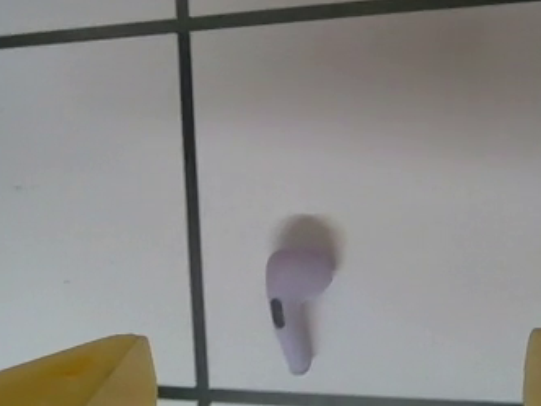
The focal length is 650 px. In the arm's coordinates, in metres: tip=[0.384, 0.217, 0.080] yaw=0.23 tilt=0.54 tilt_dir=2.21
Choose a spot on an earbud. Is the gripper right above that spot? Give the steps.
Earbud: at (297, 304)
Spot straight below the gripper: (402, 272)
Gap right in the image ≈ -0.026 m
Gap up in the image ≈ -0.008 m
Image right, in the arm's axes = (cos(yaw), sin(yaw)) = (cos(0.23), sin(0.23)) = (0.974, 0.228)
Image up, in the arm's axes = (-sin(yaw), cos(yaw)) = (-0.228, 0.974)
Move = gap right × image right + gap up × image up = -0.026 × (0.974, 0.228) + (-0.008) × (-0.228, 0.974) = (-0.024, -0.014) m
Target = tip + move = (0.384, 0.217) + (-0.024, -0.014) = (0.360, 0.203) m
Length of the move = √((-0.024)² + (-0.014)²) = 0.028 m
Lined up (within 0.02 m)? 0.028 ≥ 0.02, so no
